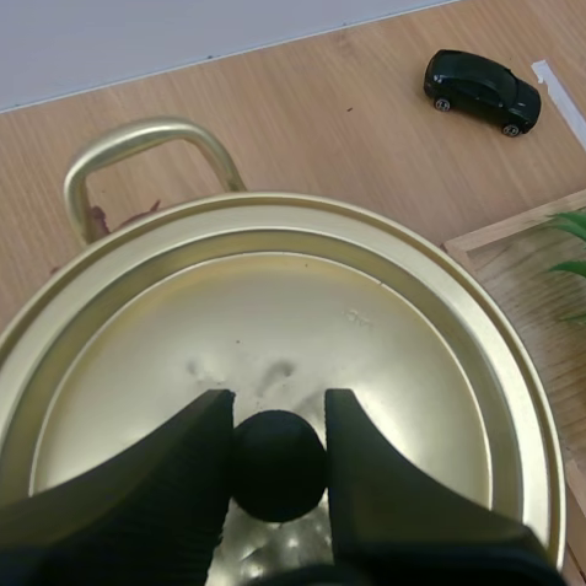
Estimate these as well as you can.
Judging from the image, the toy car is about 68 mm long.
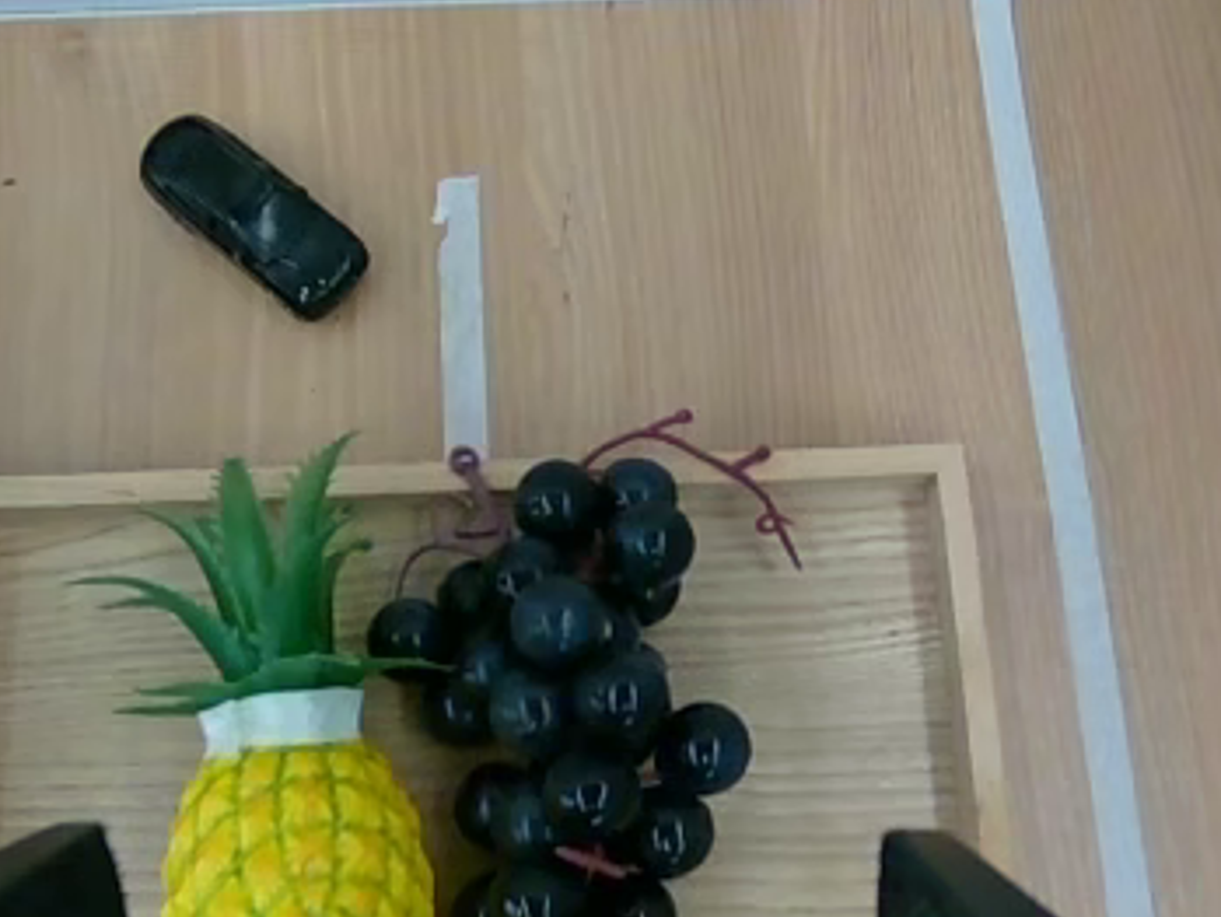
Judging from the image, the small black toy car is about 68 mm long.
